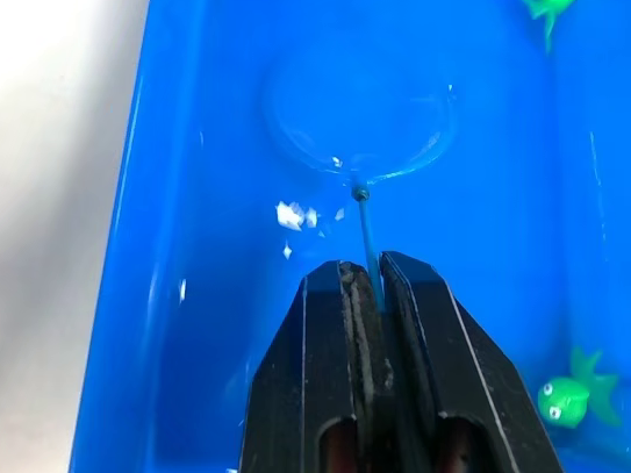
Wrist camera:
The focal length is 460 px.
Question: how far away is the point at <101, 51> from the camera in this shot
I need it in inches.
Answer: ~6.4 in

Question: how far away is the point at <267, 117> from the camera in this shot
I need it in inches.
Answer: ~5.8 in

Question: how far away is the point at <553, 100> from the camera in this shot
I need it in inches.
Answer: ~7.1 in

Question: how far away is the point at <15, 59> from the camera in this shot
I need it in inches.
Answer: ~6.1 in

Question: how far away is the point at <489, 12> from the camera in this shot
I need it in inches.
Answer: ~7.1 in

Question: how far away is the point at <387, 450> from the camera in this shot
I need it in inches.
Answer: ~2.4 in

